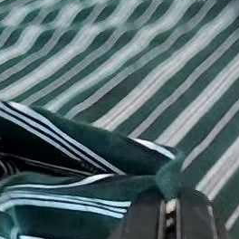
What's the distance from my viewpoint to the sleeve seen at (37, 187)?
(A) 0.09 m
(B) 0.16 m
A
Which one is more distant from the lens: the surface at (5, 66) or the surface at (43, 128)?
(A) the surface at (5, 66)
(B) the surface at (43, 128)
A
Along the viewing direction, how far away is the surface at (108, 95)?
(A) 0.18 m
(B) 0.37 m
A
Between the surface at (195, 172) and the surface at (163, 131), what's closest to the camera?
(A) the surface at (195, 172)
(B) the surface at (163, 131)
A
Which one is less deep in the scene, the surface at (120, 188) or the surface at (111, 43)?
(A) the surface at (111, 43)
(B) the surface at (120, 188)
B
